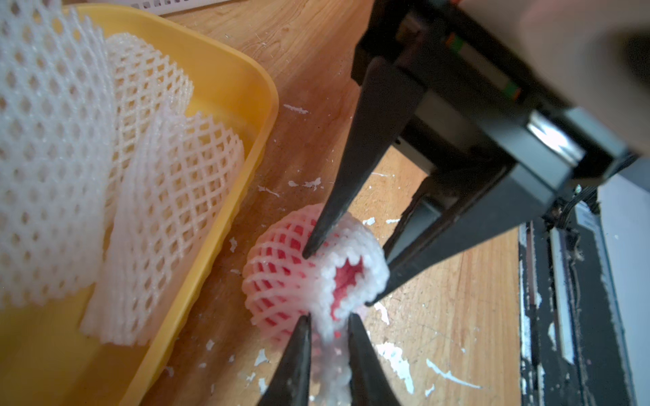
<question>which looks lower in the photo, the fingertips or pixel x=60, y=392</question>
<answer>pixel x=60, y=392</answer>
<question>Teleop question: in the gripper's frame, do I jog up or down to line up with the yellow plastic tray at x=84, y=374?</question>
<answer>down</answer>
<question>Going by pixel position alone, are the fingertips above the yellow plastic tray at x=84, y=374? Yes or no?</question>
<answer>yes</answer>
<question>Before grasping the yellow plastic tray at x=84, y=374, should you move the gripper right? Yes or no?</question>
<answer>no</answer>
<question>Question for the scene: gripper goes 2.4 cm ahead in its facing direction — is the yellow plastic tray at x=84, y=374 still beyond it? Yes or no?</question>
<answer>no</answer>
